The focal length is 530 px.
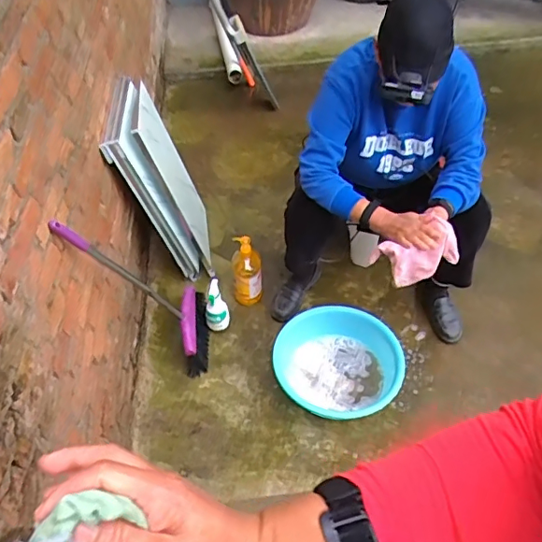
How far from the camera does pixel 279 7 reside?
2068 mm

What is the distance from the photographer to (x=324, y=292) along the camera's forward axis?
1.840 metres

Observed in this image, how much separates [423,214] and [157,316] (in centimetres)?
92.0

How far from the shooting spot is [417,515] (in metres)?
0.341

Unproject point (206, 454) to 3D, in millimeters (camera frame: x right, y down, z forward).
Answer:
(-178, 510, 1463)

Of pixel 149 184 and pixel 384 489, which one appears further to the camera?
pixel 149 184

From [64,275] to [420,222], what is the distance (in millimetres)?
790

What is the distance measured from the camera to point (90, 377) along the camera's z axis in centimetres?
119.7

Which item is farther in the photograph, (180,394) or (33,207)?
(180,394)

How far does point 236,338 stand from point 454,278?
2.314 feet

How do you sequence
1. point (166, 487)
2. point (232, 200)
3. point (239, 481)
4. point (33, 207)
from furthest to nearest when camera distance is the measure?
point (232, 200) → point (239, 481) → point (33, 207) → point (166, 487)

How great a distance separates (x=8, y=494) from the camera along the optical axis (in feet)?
2.581

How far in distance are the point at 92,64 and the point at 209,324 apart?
0.842m

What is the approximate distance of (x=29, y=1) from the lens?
93.2 centimetres

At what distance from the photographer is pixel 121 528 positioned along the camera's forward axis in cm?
31.0

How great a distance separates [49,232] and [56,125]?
0.232m

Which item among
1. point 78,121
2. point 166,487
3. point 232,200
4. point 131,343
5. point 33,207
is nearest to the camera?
point 166,487

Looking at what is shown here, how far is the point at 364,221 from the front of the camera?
133.3 cm

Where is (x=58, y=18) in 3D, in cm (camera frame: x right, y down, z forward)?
(-43.1, -51.3, 106.9)

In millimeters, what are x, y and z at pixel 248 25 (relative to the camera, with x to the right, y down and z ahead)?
(-97, -1043, 2240)

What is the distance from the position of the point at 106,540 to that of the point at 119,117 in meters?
1.254

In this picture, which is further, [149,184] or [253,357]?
[253,357]

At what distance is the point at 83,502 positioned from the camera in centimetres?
29.5
